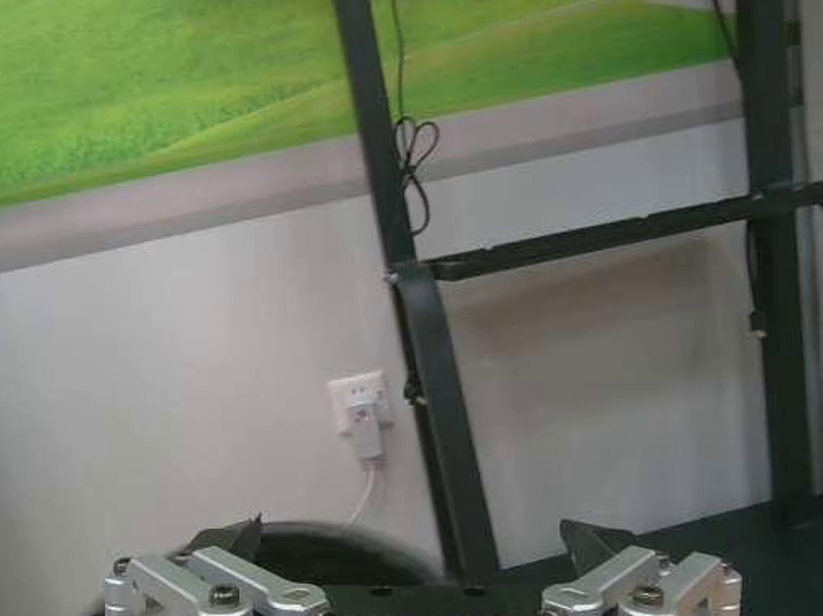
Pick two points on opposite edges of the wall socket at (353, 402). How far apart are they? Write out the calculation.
Actual size ≈ 8.8 cm
Endpoints: (331, 407), (388, 396)
Apparent size = √((388 − 331)² + (407 − 396)²) = 58 px
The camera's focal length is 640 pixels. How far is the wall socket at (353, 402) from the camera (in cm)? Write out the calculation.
Distance from the camera = focal length × actual size ÷ apparent size = 640 × 8.8 ÷ 58 = 97.1 cm
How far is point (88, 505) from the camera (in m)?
0.973
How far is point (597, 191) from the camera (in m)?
0.939
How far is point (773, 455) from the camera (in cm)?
94.9
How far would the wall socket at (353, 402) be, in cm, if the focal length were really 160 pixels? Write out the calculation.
Distance from the camera = focal length × actual size ÷ apparent size = 160 × 8.8 ÷ 58 = 24.3 cm
